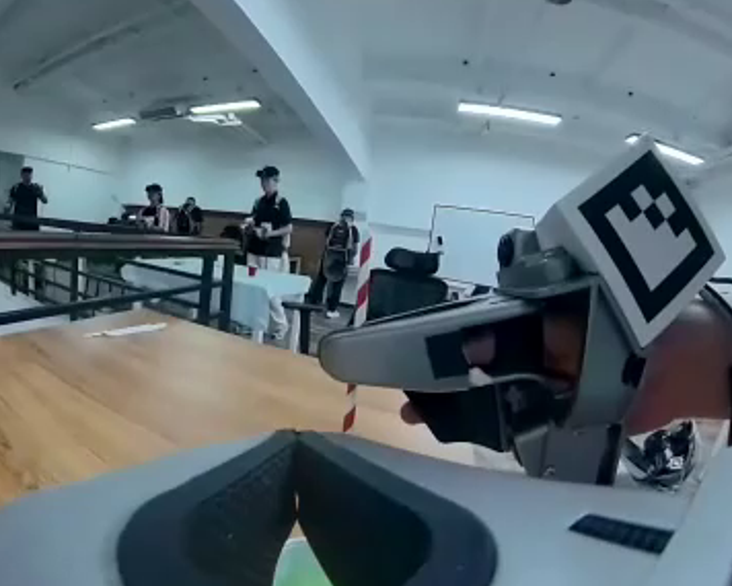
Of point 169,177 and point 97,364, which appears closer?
point 97,364

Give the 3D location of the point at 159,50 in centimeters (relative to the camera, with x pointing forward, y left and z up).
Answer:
(289.7, 262.2, 334.5)

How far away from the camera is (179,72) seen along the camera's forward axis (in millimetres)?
3543

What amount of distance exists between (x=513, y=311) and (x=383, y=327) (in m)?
0.057

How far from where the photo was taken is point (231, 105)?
12.236 feet

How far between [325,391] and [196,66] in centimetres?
504.7

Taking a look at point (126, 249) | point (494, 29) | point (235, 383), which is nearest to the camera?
point (235, 383)

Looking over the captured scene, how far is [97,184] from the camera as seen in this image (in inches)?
193.12

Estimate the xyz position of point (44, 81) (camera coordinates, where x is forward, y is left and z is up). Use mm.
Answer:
(2851, 5329, 3757)

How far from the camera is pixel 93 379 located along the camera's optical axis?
44.1 cm

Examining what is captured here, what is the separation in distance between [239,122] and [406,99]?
8.508 ft

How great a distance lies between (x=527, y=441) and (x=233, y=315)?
6.362ft

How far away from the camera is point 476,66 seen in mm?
3410

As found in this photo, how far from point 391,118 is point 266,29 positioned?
3.808 m

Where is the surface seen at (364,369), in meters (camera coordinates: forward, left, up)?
(0.148, 0.000, -0.036)

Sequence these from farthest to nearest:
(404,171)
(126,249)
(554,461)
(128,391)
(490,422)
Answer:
(404,171)
(126,249)
(128,391)
(490,422)
(554,461)

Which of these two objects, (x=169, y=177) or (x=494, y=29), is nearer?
(x=494, y=29)

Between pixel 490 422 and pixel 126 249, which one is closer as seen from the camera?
pixel 490 422

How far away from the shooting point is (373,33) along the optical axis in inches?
116.84

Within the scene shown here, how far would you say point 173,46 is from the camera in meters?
2.880

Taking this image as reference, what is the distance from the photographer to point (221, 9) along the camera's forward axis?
1.074m

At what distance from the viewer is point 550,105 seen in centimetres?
382.8

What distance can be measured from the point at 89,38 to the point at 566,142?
717.9 cm
